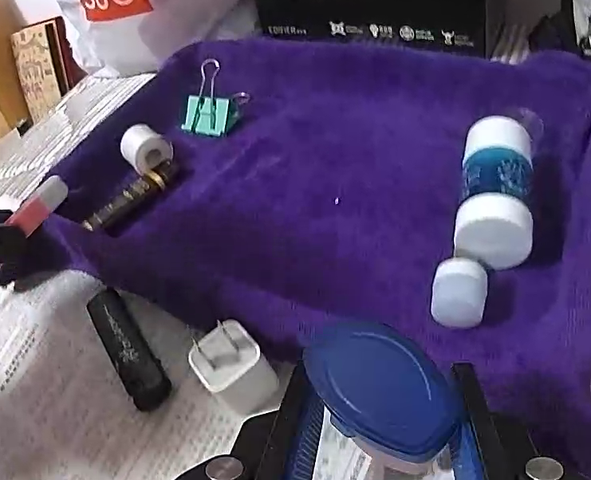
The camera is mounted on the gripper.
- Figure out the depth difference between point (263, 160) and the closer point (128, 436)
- 10.2 centimeters.
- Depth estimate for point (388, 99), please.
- 32.0 centimeters.
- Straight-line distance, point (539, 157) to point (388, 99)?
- 11.2 centimeters.
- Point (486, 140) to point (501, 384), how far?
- 12.9 centimeters.
